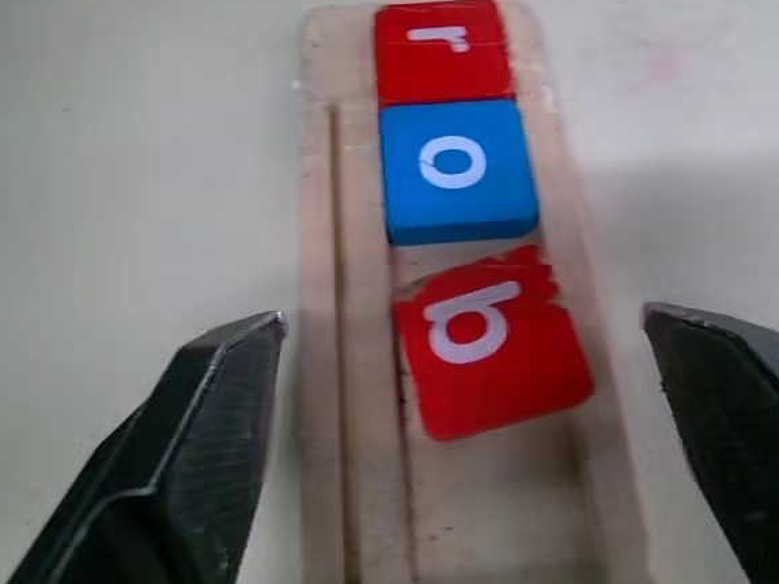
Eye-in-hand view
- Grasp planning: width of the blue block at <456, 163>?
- Approximately 33mm
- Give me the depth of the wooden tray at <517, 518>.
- Approximately 103mm
